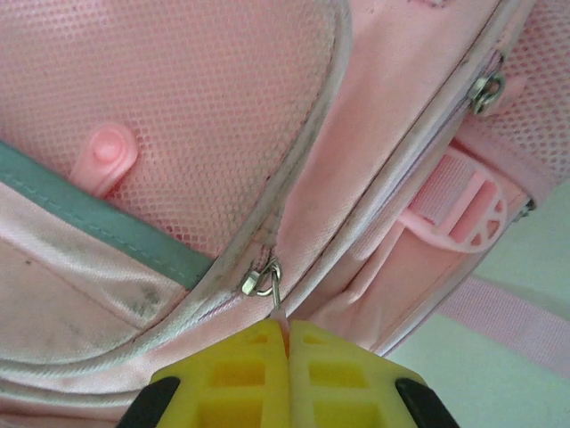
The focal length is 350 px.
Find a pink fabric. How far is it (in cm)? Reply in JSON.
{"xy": [529, 330], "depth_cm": 17.8}
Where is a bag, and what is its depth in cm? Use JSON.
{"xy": [202, 152], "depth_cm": 9.0}
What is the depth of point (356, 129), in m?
0.10
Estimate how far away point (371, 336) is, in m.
0.12
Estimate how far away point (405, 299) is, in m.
0.12
